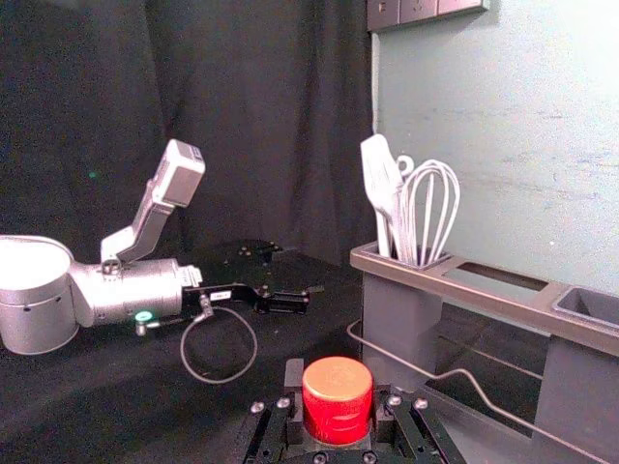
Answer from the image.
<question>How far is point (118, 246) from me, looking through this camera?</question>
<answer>33.2 cm</answer>
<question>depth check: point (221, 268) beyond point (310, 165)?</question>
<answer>no</answer>
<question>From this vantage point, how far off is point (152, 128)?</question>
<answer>73.0 cm</answer>
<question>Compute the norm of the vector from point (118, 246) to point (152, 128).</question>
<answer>47.1 cm</answer>
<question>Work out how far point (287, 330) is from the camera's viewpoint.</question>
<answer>51.7 cm</answer>
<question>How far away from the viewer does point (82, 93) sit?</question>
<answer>65.7 cm</answer>
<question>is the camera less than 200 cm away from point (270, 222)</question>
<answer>yes</answer>
